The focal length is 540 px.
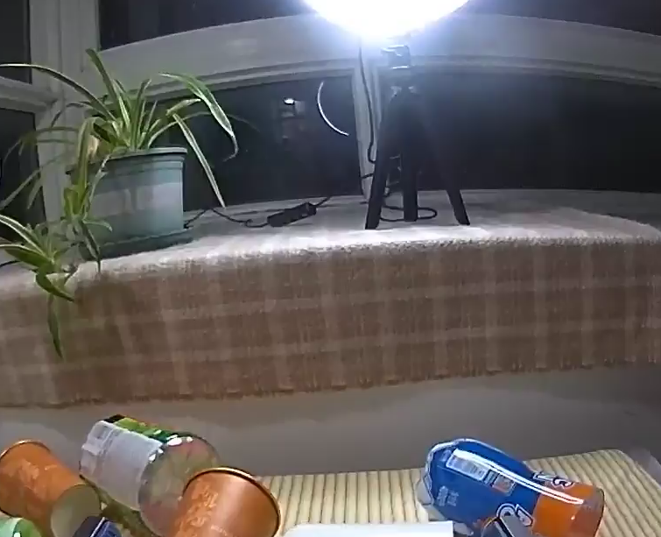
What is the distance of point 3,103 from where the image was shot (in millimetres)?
946

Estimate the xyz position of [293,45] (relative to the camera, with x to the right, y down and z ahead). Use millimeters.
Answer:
(-76, -514, 1156)

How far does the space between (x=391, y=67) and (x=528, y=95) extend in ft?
2.639

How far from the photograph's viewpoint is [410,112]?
55.0 cm

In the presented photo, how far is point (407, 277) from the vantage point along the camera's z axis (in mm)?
464

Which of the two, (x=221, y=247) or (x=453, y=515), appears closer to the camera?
(x=453, y=515)

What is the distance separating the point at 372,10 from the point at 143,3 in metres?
0.884

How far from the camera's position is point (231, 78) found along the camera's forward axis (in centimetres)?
118.0

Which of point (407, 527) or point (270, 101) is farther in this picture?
point (270, 101)

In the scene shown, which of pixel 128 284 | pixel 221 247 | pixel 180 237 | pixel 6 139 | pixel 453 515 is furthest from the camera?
pixel 6 139

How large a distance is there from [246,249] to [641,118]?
1.203 meters

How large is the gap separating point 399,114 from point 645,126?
102.5 cm

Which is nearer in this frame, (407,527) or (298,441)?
(407,527)

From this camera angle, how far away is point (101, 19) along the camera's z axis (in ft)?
3.810

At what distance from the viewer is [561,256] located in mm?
460

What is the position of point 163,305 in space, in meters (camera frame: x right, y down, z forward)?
(-0.151, 0.030, 0.472)

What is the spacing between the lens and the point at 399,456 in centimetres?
49.1

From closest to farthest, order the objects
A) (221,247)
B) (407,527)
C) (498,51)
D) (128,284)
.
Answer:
(407,527) < (128,284) < (221,247) < (498,51)

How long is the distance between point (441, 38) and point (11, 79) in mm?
941

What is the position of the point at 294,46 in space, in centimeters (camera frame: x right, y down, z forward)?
(-7.4, -50.9, 115.6)

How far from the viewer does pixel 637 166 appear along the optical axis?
1.229 meters

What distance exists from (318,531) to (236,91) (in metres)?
1.123

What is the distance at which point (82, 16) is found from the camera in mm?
1128
